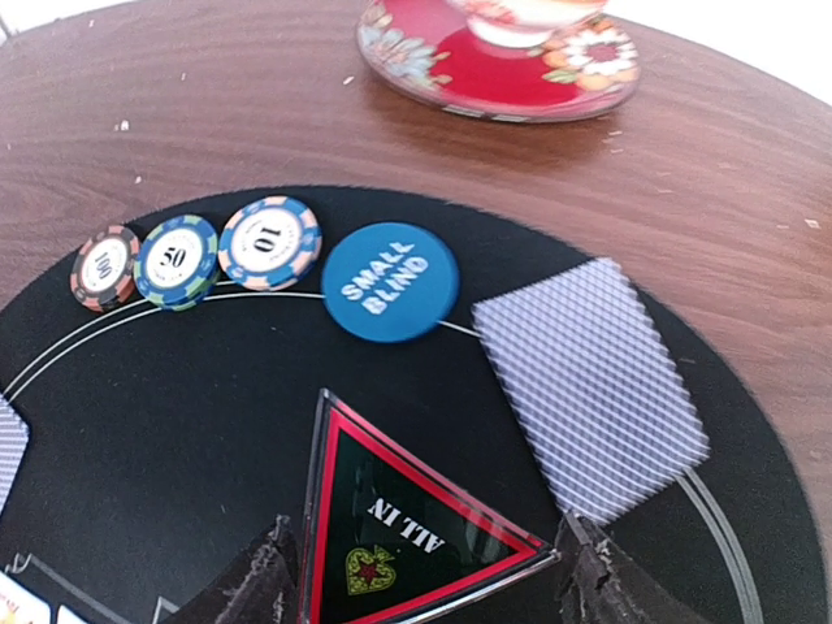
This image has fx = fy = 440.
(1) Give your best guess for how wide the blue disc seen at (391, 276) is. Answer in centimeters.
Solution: Close to 5.0 cm.
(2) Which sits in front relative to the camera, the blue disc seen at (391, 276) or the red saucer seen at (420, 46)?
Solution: The blue disc is nearer.
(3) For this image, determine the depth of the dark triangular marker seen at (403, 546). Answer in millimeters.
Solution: I'd say 89 mm.
